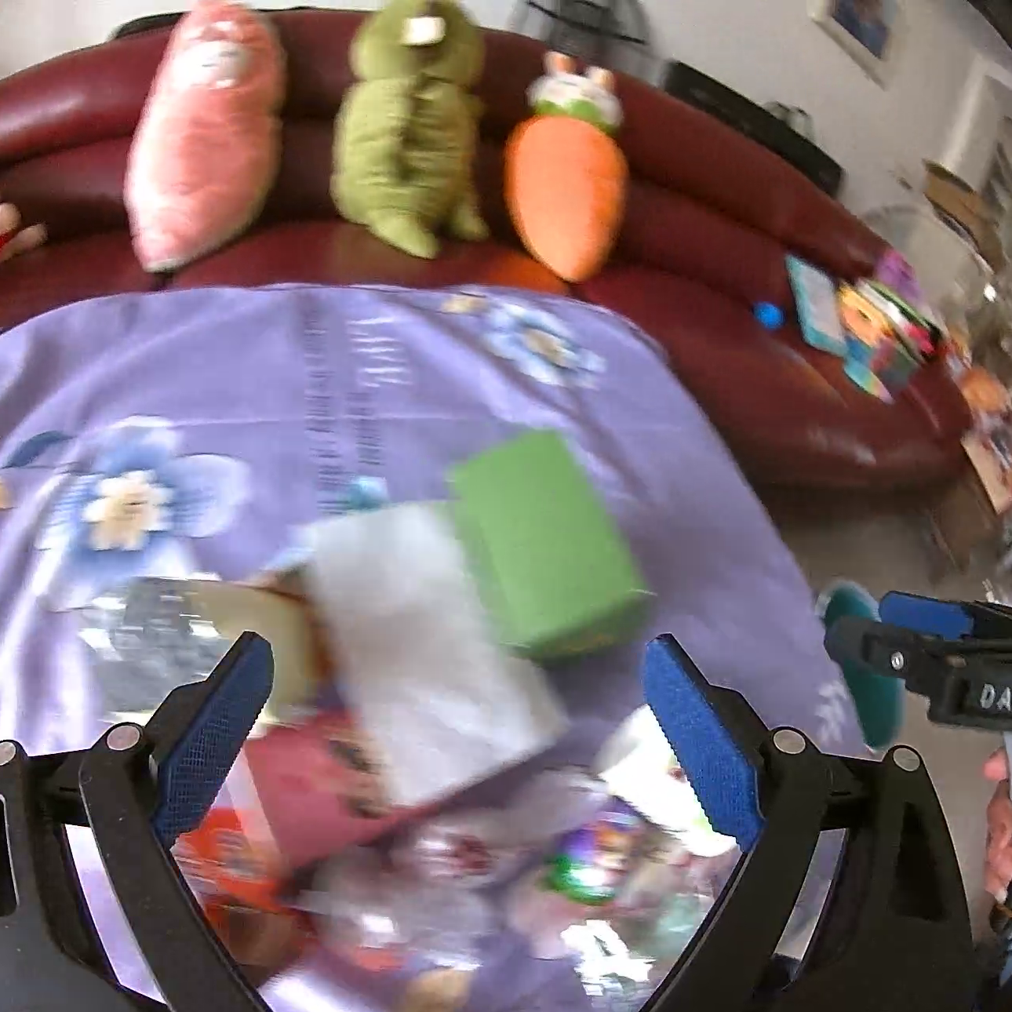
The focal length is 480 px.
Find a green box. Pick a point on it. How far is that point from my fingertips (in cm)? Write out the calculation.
Where the fingertips would meet: pixel (452, 635), depth: about 13.1 cm
Green box: pixel (552, 561), depth: about 20.7 cm
Forward = object depth - fingertip depth = 20.7 - 13.1 = 7.6 cm
Right of the fingertips: about 4.4 cm
Down from the fingertips: about -1.2 cm
Straight-line distance = sqrt(forward^2 + right^2 + down^2) = sqrt(7.6^2 + 4.4^2 + (-1.2)^2) = 8.9 cm
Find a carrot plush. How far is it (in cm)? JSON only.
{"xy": [566, 164], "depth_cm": 69.3}
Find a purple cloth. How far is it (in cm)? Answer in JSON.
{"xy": [286, 394], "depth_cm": 35.5}
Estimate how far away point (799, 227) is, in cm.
96.3
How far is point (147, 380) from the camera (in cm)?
33.6
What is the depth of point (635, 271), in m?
0.89
